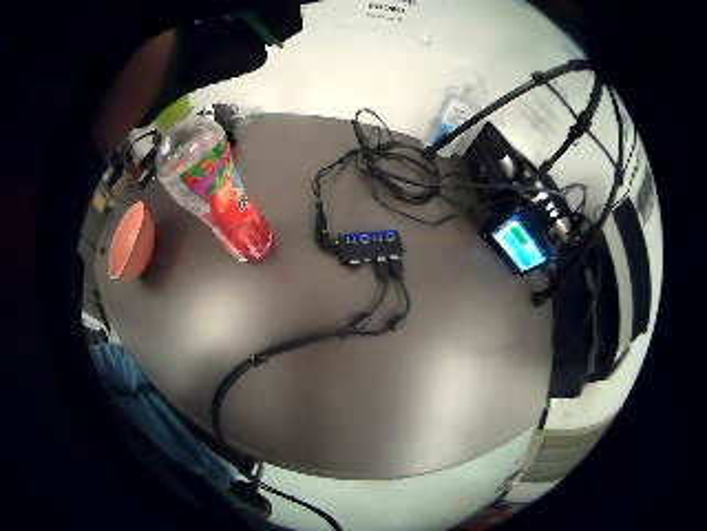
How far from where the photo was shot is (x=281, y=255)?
22.5 centimetres

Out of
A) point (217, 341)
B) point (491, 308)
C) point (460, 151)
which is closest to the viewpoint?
point (217, 341)

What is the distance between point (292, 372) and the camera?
0.166 m

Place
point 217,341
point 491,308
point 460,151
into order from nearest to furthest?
1. point 217,341
2. point 491,308
3. point 460,151

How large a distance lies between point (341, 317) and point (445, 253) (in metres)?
0.199

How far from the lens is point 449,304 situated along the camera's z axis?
0.229 metres

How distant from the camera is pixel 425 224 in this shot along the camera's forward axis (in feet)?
0.936

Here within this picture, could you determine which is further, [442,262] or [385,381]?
[442,262]

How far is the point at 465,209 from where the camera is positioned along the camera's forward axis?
31.5 cm

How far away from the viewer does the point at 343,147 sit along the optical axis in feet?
1.125

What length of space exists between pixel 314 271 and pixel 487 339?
0.968 ft

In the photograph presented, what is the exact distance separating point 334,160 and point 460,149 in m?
0.370

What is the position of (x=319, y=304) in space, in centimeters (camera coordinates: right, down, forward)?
(-5.1, 6.2, 20.6)

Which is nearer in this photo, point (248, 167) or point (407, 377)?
point (407, 377)

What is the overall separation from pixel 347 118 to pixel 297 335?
1.787 ft

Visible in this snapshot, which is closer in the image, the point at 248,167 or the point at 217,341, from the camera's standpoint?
the point at 217,341

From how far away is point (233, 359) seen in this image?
157mm

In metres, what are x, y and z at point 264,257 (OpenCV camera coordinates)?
(-0.133, 0.003, 0.215)

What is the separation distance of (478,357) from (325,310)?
245 millimetres

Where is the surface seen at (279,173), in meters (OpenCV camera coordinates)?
(-0.156, -0.162, 0.288)

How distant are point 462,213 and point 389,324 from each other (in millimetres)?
273

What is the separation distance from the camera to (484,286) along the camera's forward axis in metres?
0.249

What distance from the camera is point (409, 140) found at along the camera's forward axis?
0.397 m
